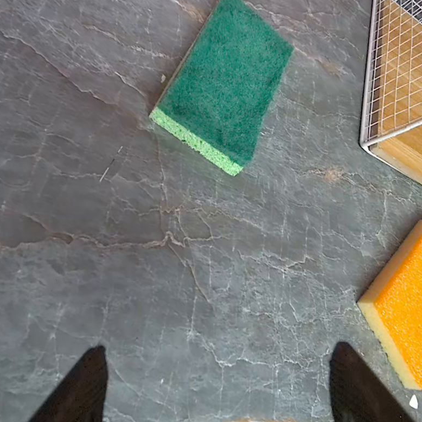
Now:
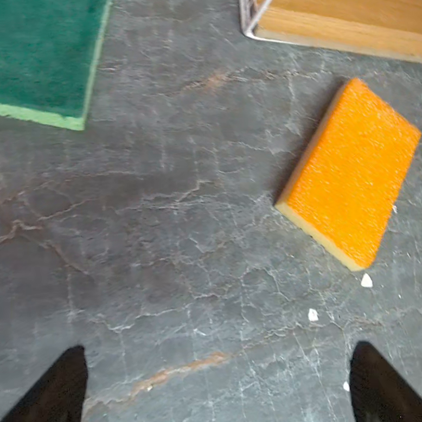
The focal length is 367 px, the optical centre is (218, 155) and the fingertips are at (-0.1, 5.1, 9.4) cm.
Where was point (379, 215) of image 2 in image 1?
out of view
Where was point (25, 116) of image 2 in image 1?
[197, 147]
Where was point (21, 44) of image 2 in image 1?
[218, 91]
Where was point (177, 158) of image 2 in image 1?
[294, 229]
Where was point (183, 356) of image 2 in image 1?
[265, 411]
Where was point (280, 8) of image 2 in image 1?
[396, 138]
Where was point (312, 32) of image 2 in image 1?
[414, 166]
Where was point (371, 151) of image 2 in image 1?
out of view
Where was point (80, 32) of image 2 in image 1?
[258, 99]
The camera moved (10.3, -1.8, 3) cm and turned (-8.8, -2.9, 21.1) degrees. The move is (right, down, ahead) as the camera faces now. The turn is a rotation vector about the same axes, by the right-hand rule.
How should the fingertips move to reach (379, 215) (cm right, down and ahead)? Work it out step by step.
Same point in image 1: out of view, so can't triangulate
Depth by eye ≈ 24.9 cm
Right of the camera ≈ 10.9 cm
Down from the camera ≈ 3.8 cm
From the fingertips = (right, down, depth) − fingertips = (10.9, 3.8, 24.9) − (-0.1, 5.1, 9.4) = (11.0, -1.3, 15.5) cm
Would closing now pinch that exact spot? no
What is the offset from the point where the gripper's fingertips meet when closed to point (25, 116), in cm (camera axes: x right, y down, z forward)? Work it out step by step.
Same point in image 1: (197, 147)
Lens distortion: small
With the camera's turn undone = (197, 147) rotated by (8.8, 2.9, -21.1) degrees = (203, 96)
Parallax in x = 203 − 25 = 178 px
Pixels from centre = 203 − 218 = -15 px
Depth = (focal length × move right − pixels from centre × move ahead) / parallax = (367 × 10.3 − (-15) × 3) / 178 = (3780.1 − (-45)) / 178 = 3825.1 / 178 = 21.5 cm
Right of the camera ≈ -11.3 cm
Down from the camera ≈ -2.1 cm
From the fingertips = (right, down, depth) − fingertips = (-11.3, -2.1, 21.5) − (-0.1, 5.1, 9.4) = (-11.2, -7.2, 12.1) cm
Would closing now pinch that exact spot? no
